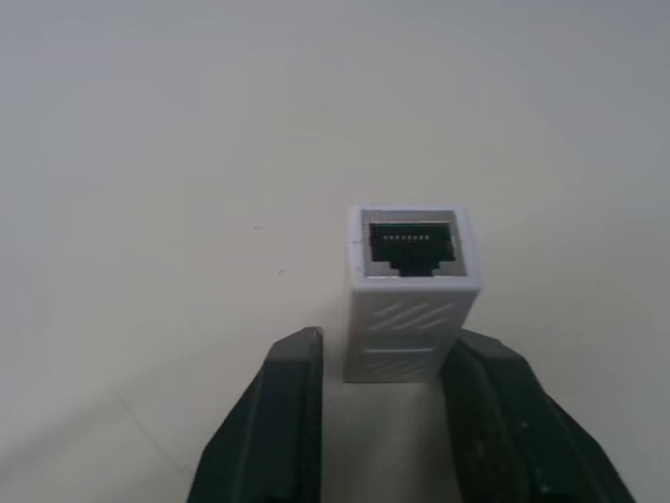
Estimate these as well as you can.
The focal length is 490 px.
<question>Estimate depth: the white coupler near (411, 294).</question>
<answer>7.9 centimetres</answer>
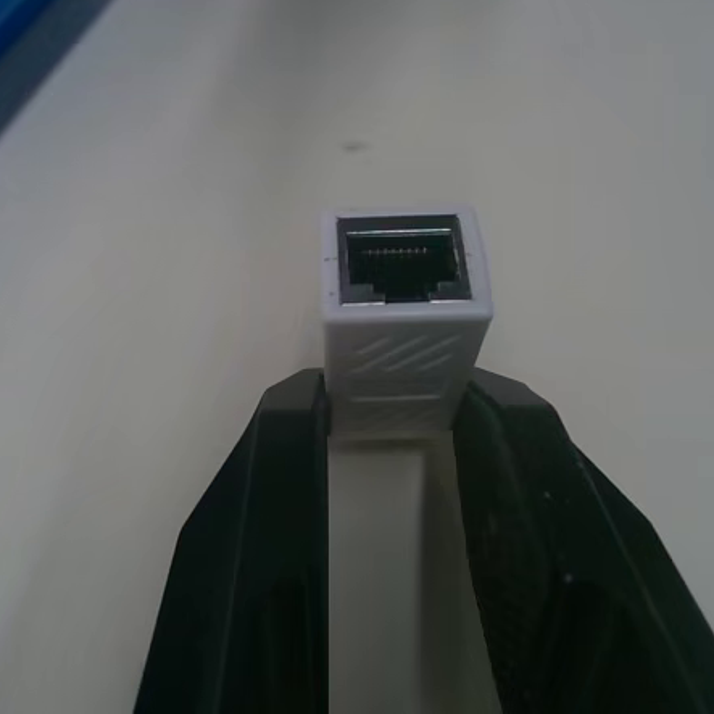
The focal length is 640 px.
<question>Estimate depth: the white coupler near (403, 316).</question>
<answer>7.8 centimetres</answer>
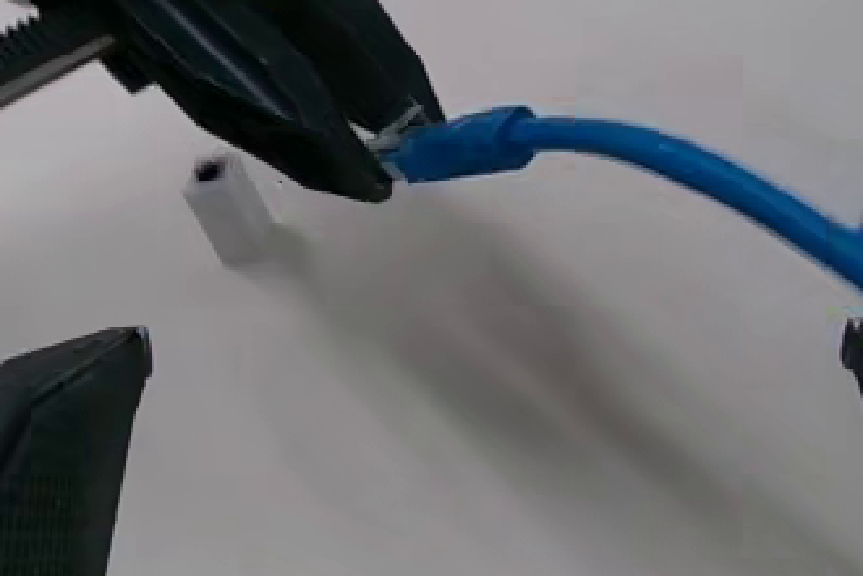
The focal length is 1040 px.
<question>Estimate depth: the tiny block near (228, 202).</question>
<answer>33.7 centimetres</answer>
